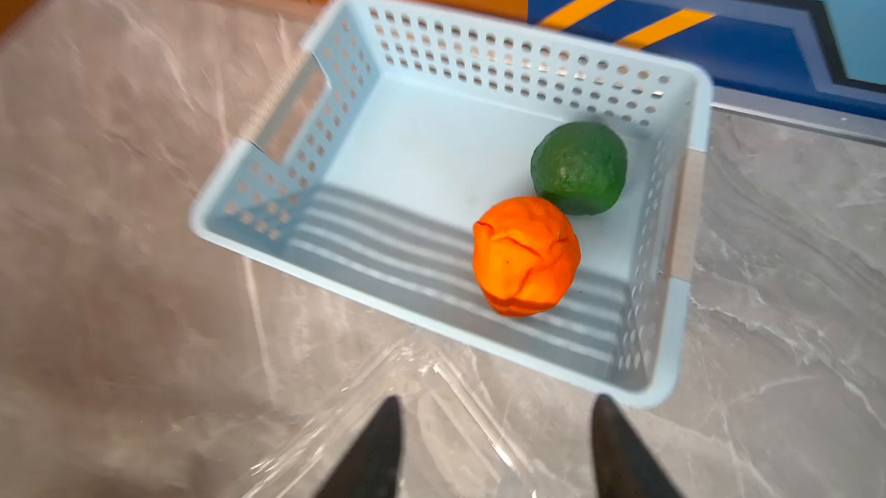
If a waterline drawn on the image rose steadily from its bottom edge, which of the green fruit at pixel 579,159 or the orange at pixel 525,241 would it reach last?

The green fruit.

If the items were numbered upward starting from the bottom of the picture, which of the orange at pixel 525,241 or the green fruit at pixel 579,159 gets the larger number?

The green fruit.

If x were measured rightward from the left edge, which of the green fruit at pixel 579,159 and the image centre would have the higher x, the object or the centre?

The object.

